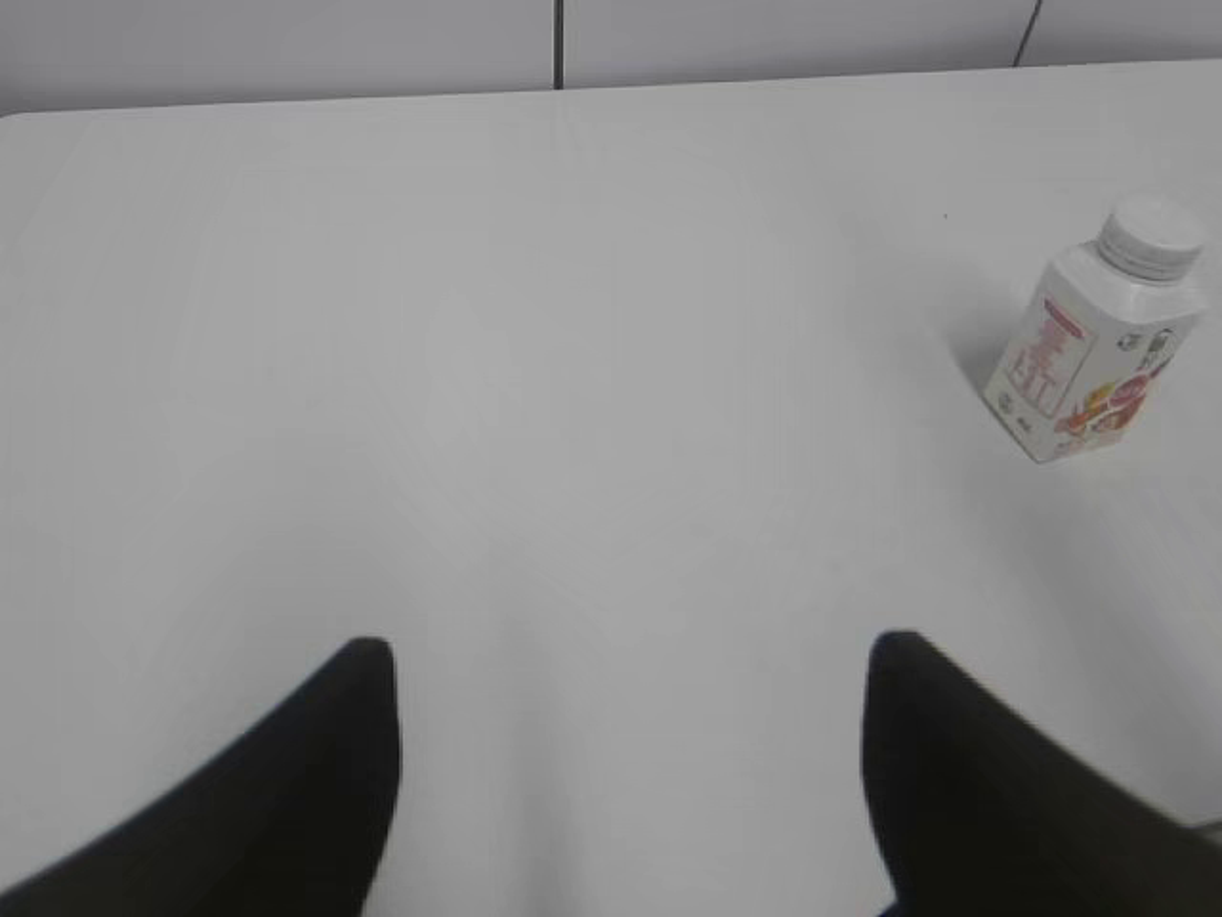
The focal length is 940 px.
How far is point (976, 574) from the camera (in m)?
0.431
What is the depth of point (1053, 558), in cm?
43.8
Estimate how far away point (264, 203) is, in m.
0.607
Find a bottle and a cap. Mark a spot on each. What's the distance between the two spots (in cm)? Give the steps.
Bottle: pixel (1089, 356), depth ≈ 43.3 cm
Cap: pixel (1150, 230), depth ≈ 41.2 cm
Offset in the image plane ≈ 5.5 cm
Depth offset = 43.3 − 41.2 = 2.1 cm
Straight-line distance = √(offset in the image plane² + depth offset²) = √(5.5² + 2.1²) = 5.9 cm
